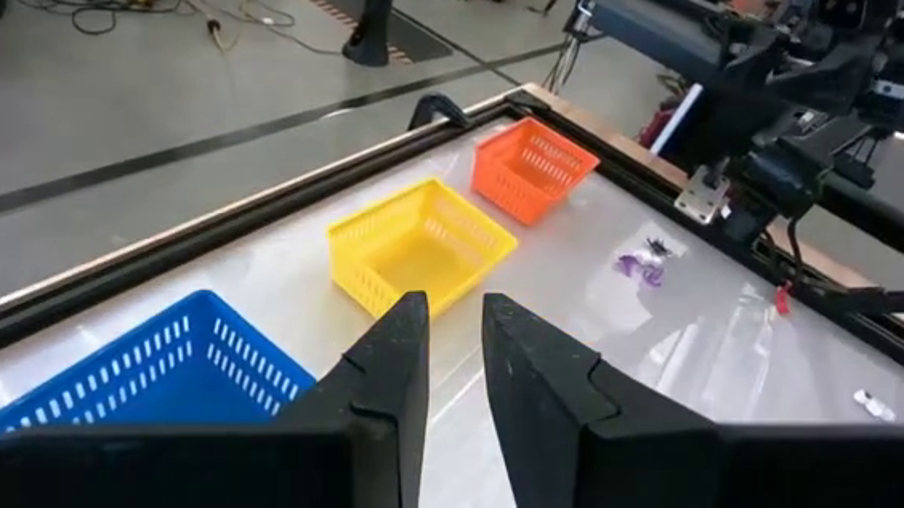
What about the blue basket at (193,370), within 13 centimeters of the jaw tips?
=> no
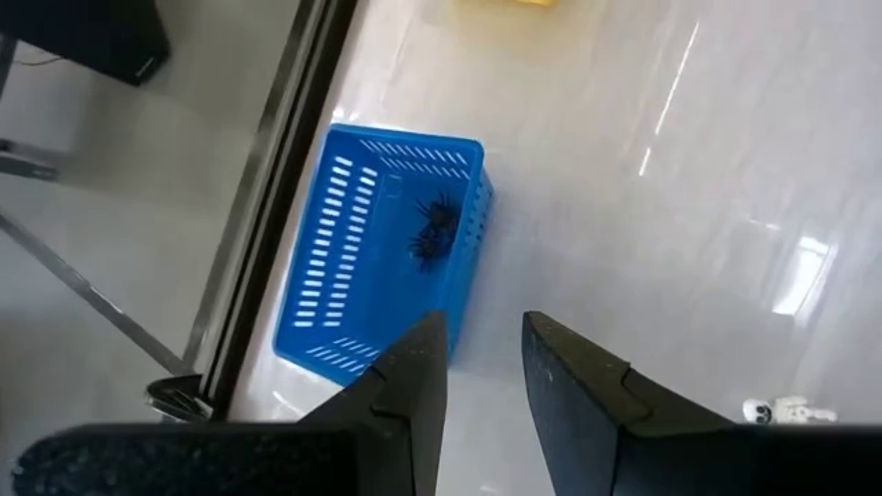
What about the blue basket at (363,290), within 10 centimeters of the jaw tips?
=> no
